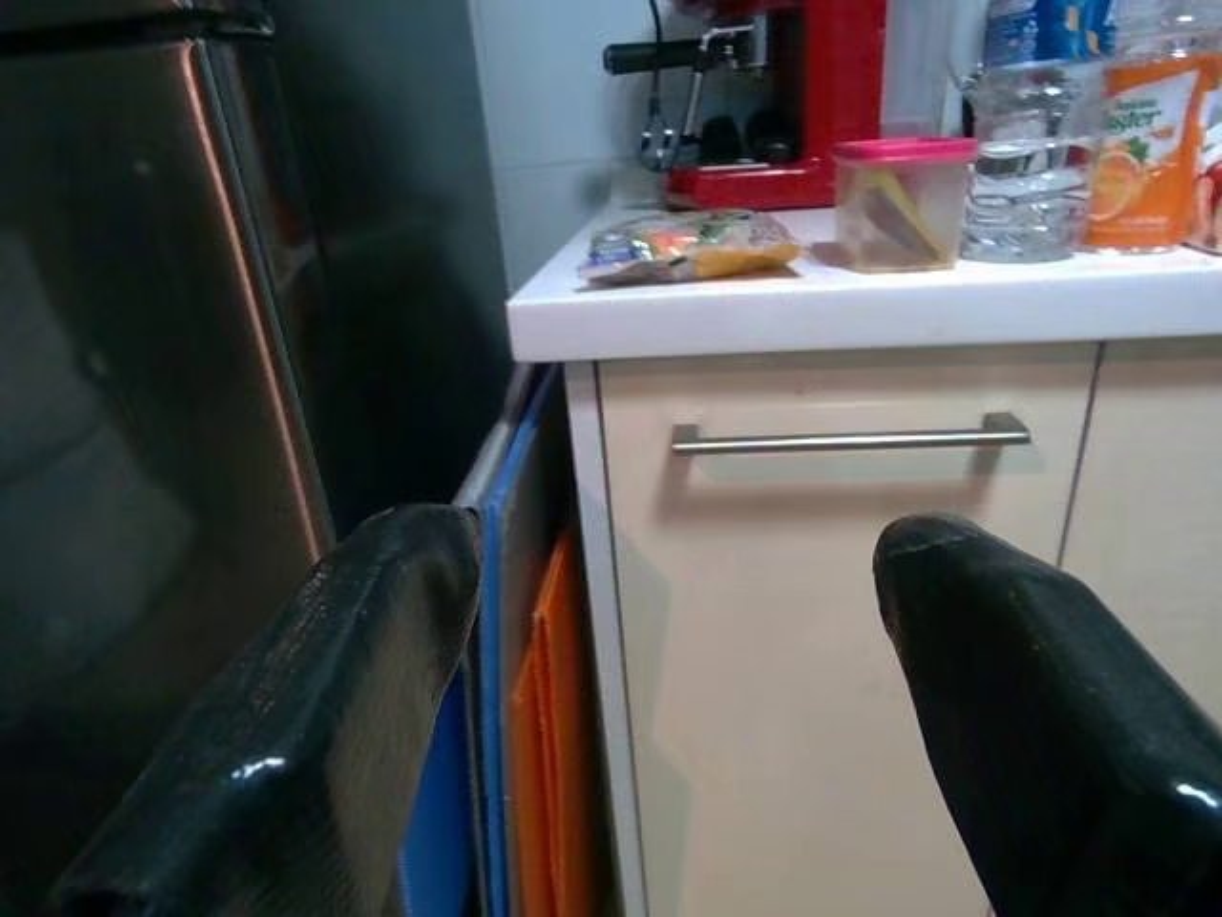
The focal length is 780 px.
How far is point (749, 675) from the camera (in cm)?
55.5
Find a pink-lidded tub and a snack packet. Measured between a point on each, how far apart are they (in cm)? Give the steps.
Pink-lidded tub: at (904, 201), depth ≈ 42.5 cm
Snack packet: at (688, 245), depth ≈ 44.3 cm
Gap across the image ≈ 12.0 cm
Depth gap = 44.3 − 42.5 = 1.8 cm
Straight-line distance = √(gap across the image² + depth gap²) = √(12.0² + 1.8²) = 12.1 cm
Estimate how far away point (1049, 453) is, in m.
0.470
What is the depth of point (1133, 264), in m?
0.430
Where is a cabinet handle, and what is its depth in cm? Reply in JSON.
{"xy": [850, 440], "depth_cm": 46.0}
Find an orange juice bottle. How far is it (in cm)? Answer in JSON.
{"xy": [1146, 136], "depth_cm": 41.2}
